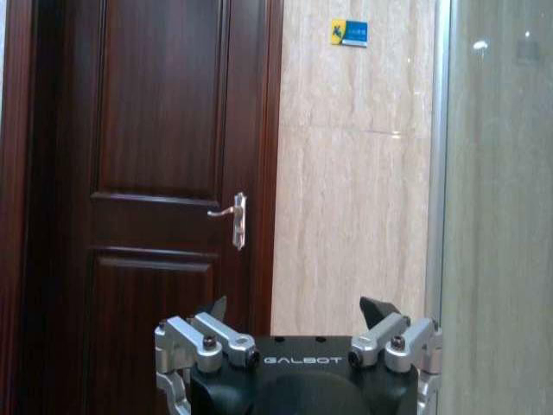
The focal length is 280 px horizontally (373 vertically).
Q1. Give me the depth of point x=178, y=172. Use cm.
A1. The depth is 96.5 cm.

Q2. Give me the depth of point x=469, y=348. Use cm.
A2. The depth is 83.1 cm.

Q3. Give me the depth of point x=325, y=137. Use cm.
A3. The depth is 88.6 cm.

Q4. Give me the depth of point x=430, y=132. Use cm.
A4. The depth is 88.7 cm.

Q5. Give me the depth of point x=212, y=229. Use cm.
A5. The depth is 97.8 cm.

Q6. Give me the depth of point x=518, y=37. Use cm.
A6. The depth is 82.7 cm.

